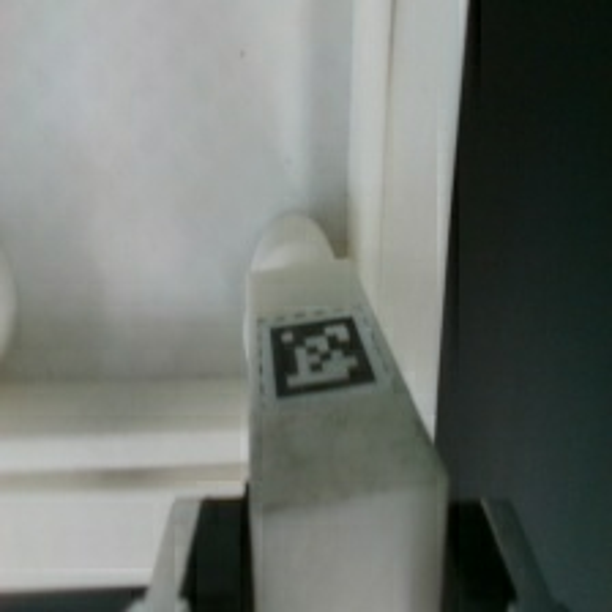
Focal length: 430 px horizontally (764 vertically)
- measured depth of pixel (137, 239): 155 mm
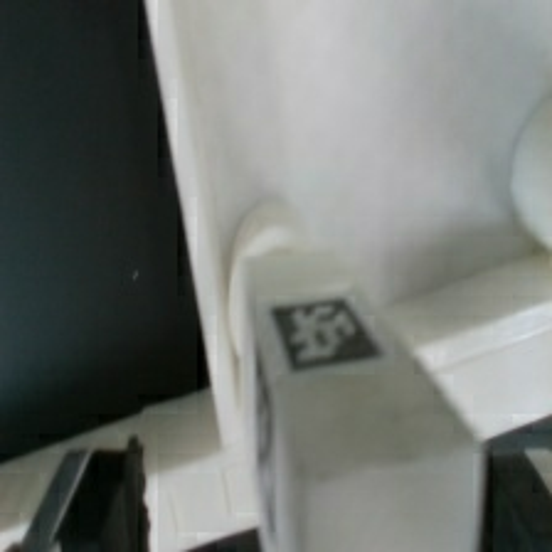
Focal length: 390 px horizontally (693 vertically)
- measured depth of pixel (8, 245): 149 mm
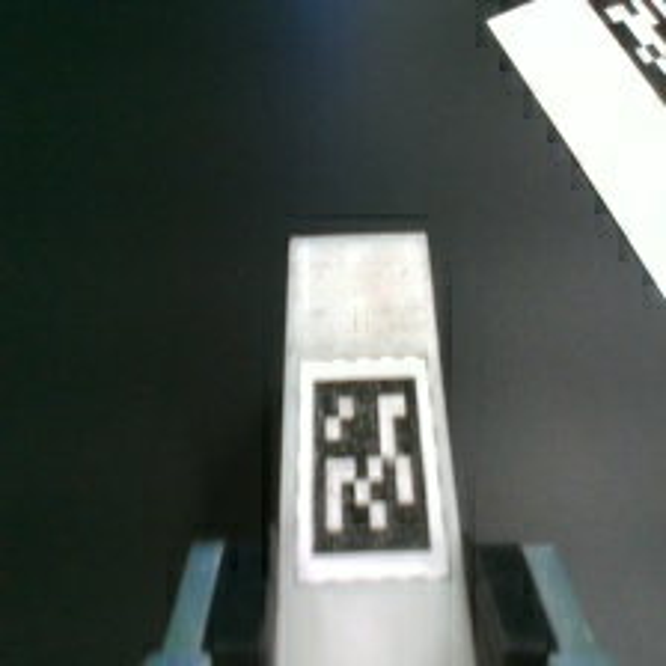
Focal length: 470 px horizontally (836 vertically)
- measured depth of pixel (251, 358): 129 mm
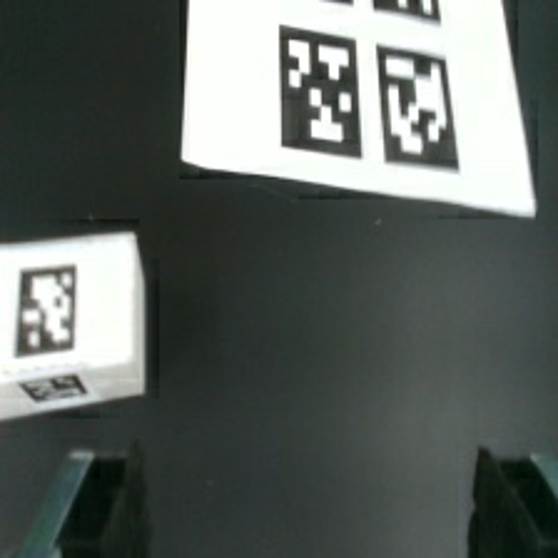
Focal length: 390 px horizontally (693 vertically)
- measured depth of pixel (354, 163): 222 mm
